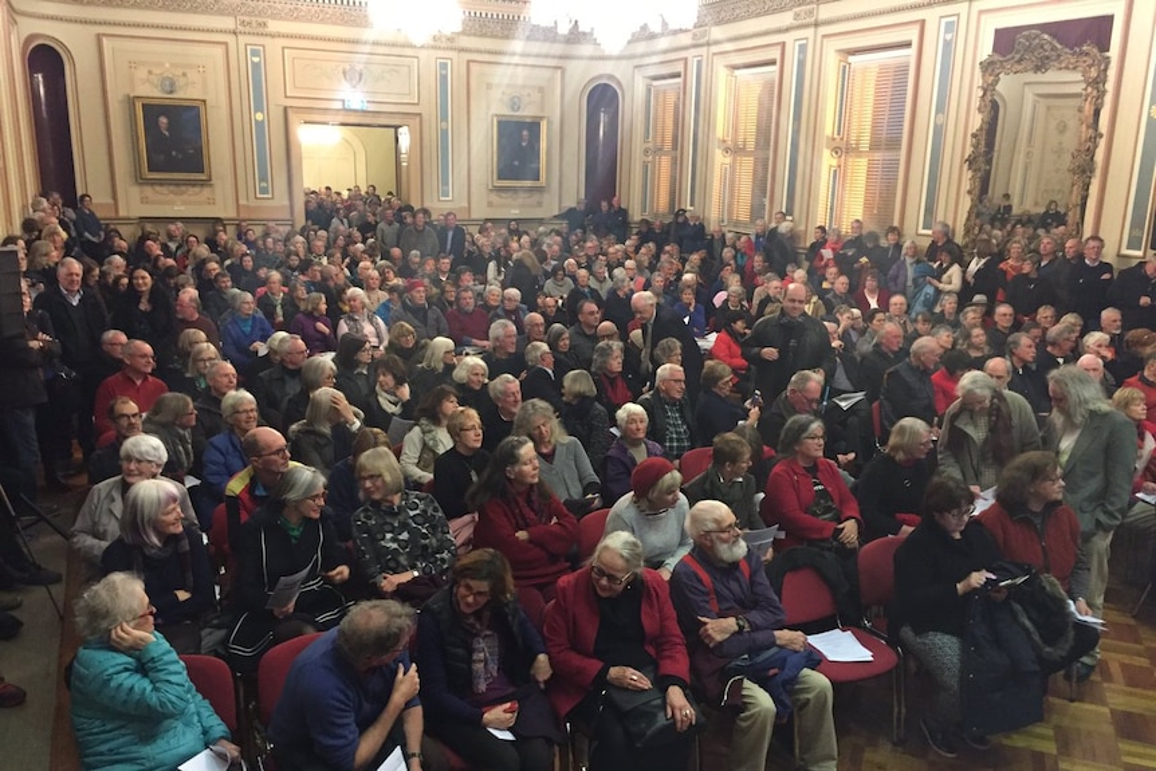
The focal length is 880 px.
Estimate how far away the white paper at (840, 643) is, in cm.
395.1
